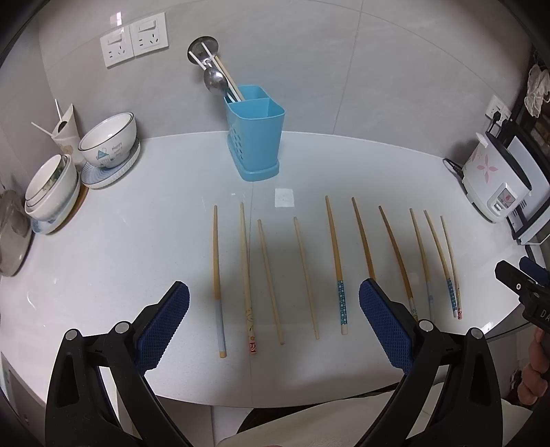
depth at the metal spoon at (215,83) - 31.2 cm
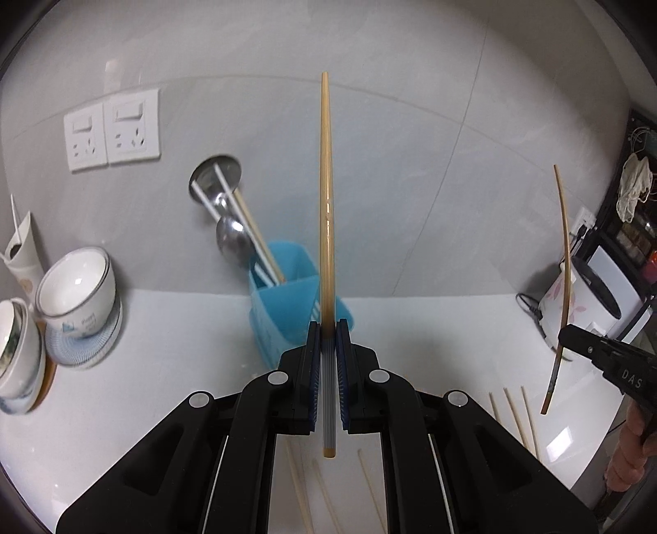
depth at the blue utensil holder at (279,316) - 29.4 cm
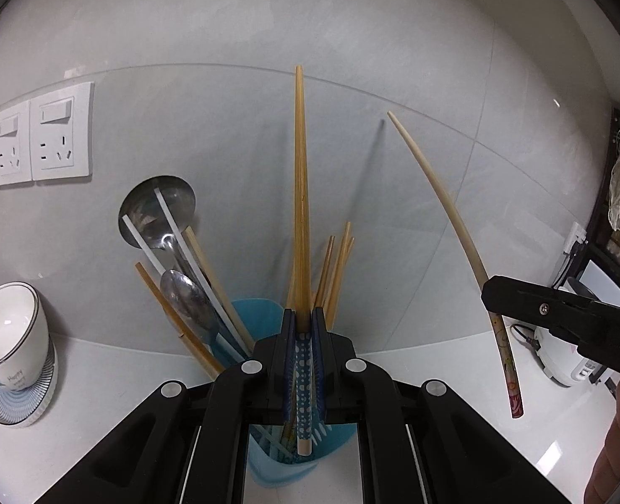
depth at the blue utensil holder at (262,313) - 25.0 cm
